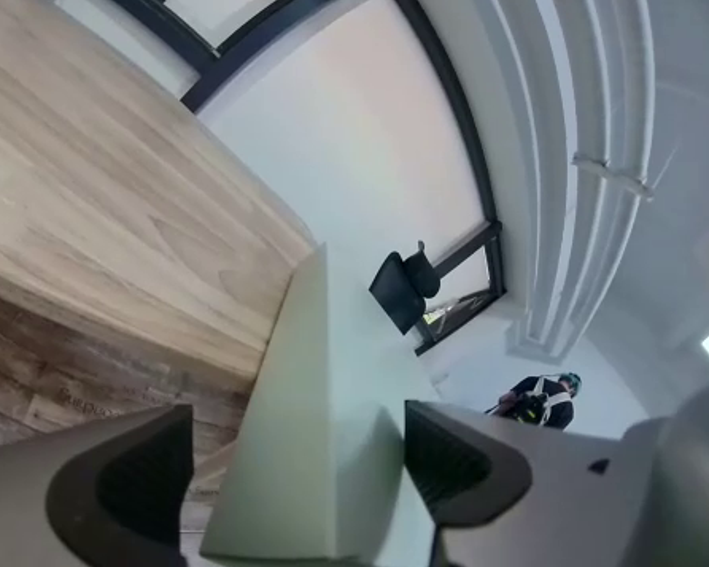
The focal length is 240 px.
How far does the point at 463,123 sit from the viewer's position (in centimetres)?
108.1

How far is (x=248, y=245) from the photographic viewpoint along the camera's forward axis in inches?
8.99

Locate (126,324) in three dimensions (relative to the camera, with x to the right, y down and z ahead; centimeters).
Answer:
(-8.8, 1.6, 6.7)

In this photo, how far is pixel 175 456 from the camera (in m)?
0.051

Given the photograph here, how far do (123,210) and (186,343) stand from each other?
8.9cm

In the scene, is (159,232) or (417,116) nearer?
(159,232)

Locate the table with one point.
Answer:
(27,189)

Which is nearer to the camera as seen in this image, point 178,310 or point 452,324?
point 178,310

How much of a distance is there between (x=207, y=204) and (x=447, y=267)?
161.9cm

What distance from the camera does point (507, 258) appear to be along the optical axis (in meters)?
1.715

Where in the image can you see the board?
[320, 428]

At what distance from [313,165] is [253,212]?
2.477 feet

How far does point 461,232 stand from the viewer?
156.9cm

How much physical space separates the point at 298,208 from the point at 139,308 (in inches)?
41.44

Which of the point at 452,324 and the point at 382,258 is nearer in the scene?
the point at 382,258

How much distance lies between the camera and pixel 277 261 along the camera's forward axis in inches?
10.90

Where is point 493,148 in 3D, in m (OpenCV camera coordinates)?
(0.735, -0.676, 1.118)

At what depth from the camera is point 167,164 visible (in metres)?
0.173

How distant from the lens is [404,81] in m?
0.891
